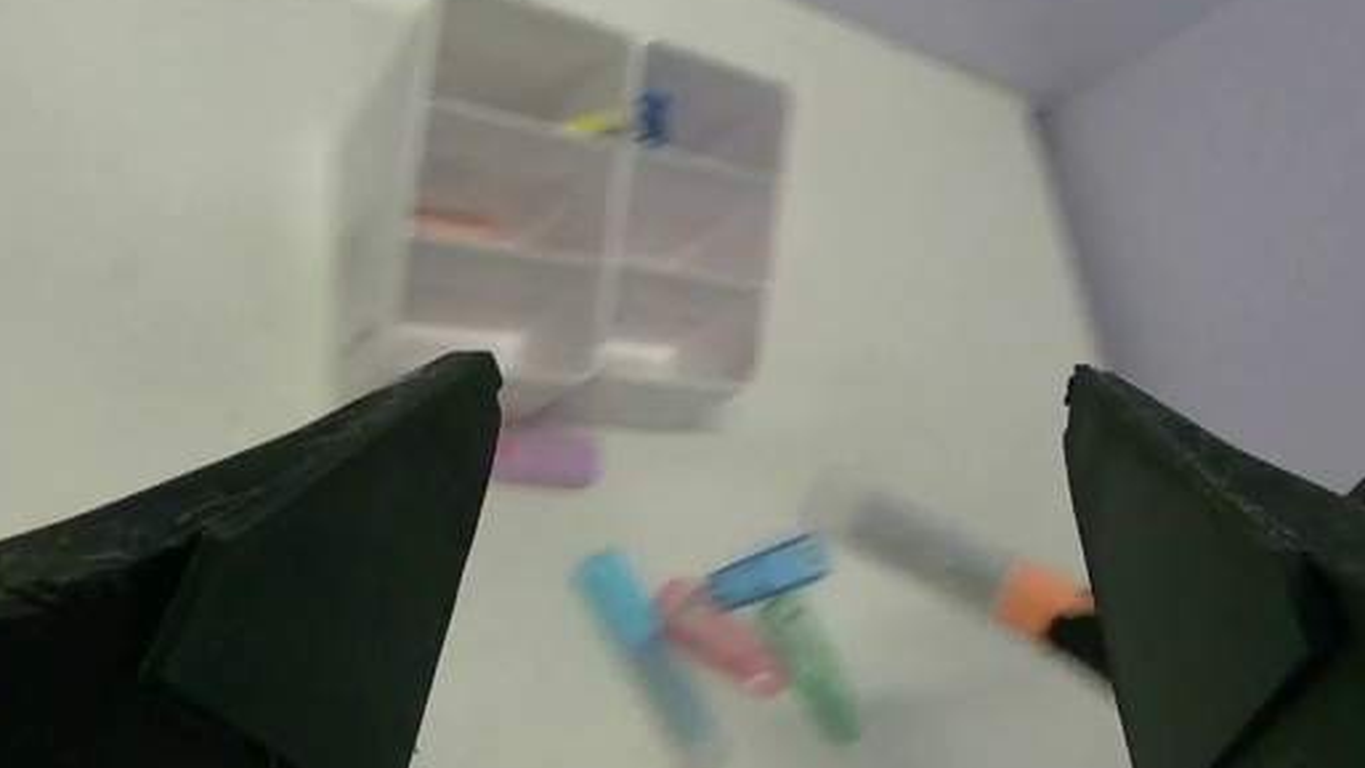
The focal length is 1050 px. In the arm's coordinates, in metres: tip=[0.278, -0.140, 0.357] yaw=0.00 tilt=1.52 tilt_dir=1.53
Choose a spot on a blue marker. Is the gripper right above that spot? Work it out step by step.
Blue marker: pixel (609, 588)
Spot straight below the gripper: (125, 740)
Gap right in the image ≈ 0.170 m
Gap up in the image ≈ 0.089 m
Image right, in the arm's axes = (cos(yaw), sin(yaw)) = (cos(0.00), sin(0.00)) = (1.000, 0.000)
Image up, in the arm's axes = (-sin(yaw), cos(yaw)) = (0.000, 1.000)
Move = gap right × image right + gap up × image up = 0.170 × (1.000, 0.000) + 0.089 × (0.000, 1.000) = (0.170, 0.089) m
Goal = tip + move = (0.278, -0.140) + (0.170, 0.089) = (0.448, -0.051) m
Length of the move = √(0.170² + 0.089²) = 0.192 m
Lined up (within 0.02 m)? 0.192 ≥ 0.02, so no
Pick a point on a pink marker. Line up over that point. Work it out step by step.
Pink marker: pixel (715, 636)
Spot straight below the gripper: (125, 740)
Gap right in the image ≈ 0.235 m
Gap up in the image ≈ 0.081 m
Image right, in the arm's axes = (cos(yaw), sin(yaw)) = (cos(0.00), sin(0.00)) = (1.000, 0.000)
Image up, in the arm's axes = (-sin(yaw), cos(yaw)) = (0.000, 1.000)
Move = gap right × image right + gap up × image up = 0.235 × (1.000, 0.000) + 0.081 × (0.000, 1.000) = (0.235, 0.081) m
Goal = tip + move = (0.278, -0.140) + (0.235, 0.081) = (0.513, -0.059) m
Length of the move = √(0.235² + 0.081²) = 0.249 m
Lined up to begin with (within 0.02 m)? 0.249 ≥ 0.02, so no
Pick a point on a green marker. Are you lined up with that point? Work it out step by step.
Green marker: pixel (792, 628)
Spot straight below the gripper: (125, 740)
Gap right in the image ≈ 0.284 m
Gap up in the image ≈ 0.094 m
Image right, in the arm's axes = (cos(yaw), sin(yaw)) = (cos(0.00), sin(0.00)) = (1.000, 0.000)
Image up, in the arm's axes = (-sin(yaw), cos(yaw)) = (0.000, 1.000)
Move = gap right × image right + gap up × image up = 0.284 × (1.000, 0.000) + 0.094 × (0.000, 1.000) = (0.284, 0.094) m
Goal = tip + move = (0.278, -0.140) + (0.284, 0.094) = (0.562, -0.046) m
Length of the move = √(0.284² + 0.094²) = 0.299 m
Lined up (within 0.02 m)? 0.299 ≥ 0.02, so no
